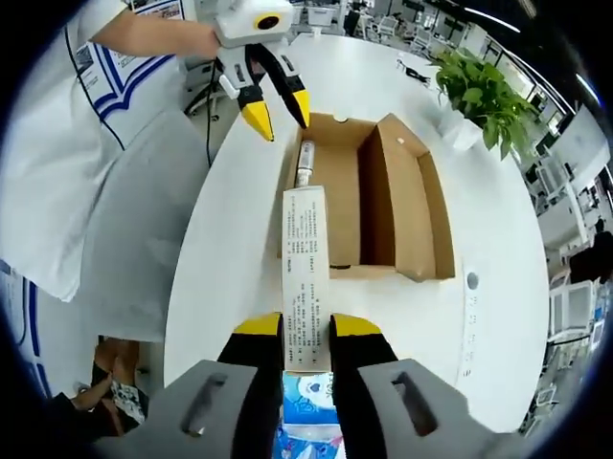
> Looking at the gripper camera image, is the long white carton located at (305, 279) wider than 40 mm?
No
> To get to the long white carton located at (305, 279), which way along the depth axis does the brown cardboard shoe box located at (388, 220) move, closer to the camera or farther from it?
closer
